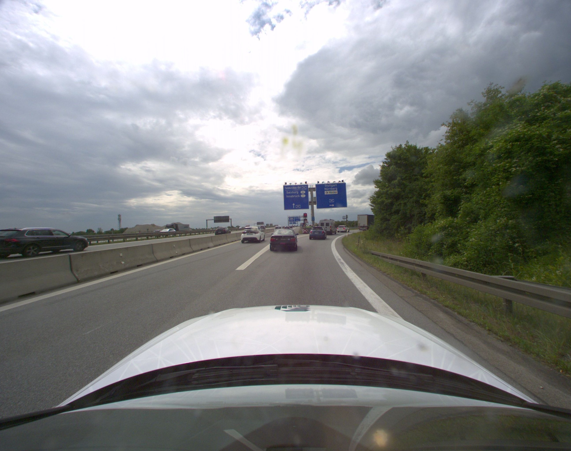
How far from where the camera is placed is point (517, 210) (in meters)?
6.72

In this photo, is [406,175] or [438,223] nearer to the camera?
[438,223]

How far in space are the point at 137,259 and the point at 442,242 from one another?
42.6ft

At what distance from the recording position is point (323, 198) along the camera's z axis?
160 ft

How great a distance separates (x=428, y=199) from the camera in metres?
14.1

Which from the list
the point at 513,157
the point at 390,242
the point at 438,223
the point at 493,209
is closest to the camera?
the point at 513,157

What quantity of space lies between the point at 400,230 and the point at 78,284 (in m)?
18.3

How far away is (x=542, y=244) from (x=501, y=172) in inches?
95.6

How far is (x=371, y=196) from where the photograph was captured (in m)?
21.4

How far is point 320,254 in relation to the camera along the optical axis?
1117 cm

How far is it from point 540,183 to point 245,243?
1724 centimetres

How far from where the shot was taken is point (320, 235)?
895 inches

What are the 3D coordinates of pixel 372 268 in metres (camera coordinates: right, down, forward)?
(2.90, 1.51, 7.43)

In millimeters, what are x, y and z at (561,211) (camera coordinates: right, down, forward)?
(7890, -356, 6196)

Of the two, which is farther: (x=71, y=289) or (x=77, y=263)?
(x=77, y=263)

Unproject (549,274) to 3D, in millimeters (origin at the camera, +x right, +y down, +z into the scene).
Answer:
(5899, 1130, 4855)

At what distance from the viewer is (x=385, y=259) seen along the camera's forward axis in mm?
8084

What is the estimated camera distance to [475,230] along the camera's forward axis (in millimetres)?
8269

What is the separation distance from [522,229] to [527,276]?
7.75ft

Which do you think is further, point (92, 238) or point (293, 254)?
point (92, 238)

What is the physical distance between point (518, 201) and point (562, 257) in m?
2.06

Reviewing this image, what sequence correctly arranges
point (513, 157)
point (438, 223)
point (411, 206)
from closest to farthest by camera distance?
point (513, 157)
point (438, 223)
point (411, 206)

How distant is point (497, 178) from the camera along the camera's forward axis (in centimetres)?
651
